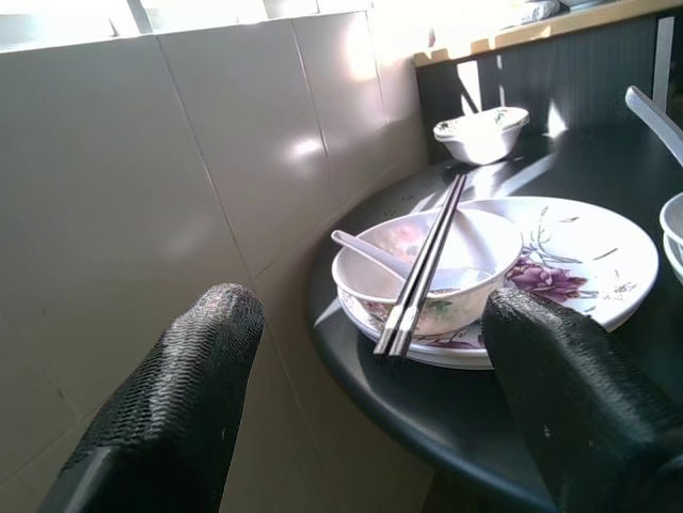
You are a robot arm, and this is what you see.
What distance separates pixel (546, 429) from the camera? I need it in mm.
74 mm
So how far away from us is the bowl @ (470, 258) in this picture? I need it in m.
0.351 m
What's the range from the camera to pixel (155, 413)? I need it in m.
0.059 m
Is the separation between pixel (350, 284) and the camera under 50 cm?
Yep
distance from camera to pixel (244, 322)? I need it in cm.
9.0 cm
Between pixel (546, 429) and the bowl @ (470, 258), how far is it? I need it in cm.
28.6 cm
